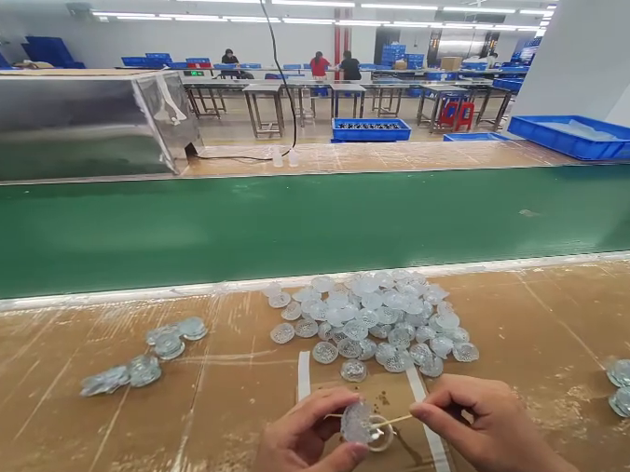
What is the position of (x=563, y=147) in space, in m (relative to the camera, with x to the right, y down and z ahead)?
(1.166, -0.547, 1.186)

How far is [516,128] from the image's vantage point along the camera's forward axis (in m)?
1.457

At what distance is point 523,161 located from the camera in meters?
1.130

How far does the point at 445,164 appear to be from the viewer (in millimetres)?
1061

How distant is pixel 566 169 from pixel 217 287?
1489 millimetres

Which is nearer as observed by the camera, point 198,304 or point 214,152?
point 198,304

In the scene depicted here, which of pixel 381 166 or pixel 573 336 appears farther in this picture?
pixel 381 166

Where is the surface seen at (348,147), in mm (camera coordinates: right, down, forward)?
(159, -543, 1281)

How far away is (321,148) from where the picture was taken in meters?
1.281

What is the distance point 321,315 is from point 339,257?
774mm

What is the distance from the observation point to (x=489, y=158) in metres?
1.125

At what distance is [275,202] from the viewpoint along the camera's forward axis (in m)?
1.070

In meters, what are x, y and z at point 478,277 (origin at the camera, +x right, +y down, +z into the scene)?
(0.340, 0.114, 0.583)

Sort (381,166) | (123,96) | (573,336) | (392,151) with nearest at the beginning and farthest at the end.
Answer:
1. (573,336)
2. (123,96)
3. (381,166)
4. (392,151)

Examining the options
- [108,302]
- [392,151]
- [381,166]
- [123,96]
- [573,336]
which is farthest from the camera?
[392,151]

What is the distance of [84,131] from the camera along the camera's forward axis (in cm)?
91.8

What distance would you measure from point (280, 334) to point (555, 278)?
55.8cm

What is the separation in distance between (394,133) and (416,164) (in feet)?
4.116

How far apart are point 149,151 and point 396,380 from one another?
3.582 ft

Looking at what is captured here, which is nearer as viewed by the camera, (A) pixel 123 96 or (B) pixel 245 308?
(B) pixel 245 308

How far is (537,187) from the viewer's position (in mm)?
1129

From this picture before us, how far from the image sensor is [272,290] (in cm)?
57.9

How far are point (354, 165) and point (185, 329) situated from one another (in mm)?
879
